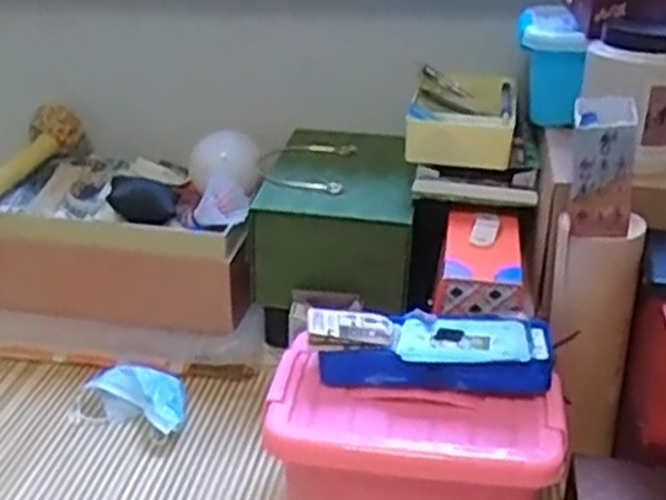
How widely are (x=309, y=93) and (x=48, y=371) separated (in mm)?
520

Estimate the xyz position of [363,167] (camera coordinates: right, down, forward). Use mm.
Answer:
(38, -104, 1086)

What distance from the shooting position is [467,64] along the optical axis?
110.0 centimetres

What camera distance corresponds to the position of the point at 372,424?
0.758 metres

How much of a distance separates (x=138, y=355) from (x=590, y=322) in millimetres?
566

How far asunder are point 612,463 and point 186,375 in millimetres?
518

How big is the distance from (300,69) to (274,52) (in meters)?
0.043

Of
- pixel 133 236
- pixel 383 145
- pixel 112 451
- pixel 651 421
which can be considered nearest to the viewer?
pixel 651 421

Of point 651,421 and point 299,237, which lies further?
point 299,237

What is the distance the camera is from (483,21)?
1.066 meters

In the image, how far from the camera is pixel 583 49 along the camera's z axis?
0.895 m

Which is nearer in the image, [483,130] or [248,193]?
[483,130]

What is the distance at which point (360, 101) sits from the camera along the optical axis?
120.5cm

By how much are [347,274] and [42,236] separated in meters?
0.386

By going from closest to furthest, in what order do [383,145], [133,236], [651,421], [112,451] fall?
[651,421] → [112,451] → [133,236] → [383,145]

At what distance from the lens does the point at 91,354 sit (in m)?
1.069

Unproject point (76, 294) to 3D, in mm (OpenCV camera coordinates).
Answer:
(-325, 56, 1079)

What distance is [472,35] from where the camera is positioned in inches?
42.48

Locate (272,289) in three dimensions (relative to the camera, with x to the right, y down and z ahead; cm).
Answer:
(-7.1, 4.6, 100.5)

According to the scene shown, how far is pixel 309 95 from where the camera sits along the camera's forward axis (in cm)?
122.8

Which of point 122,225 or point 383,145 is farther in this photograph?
point 383,145

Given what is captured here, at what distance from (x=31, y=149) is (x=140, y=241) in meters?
0.263

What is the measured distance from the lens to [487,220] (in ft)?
3.067
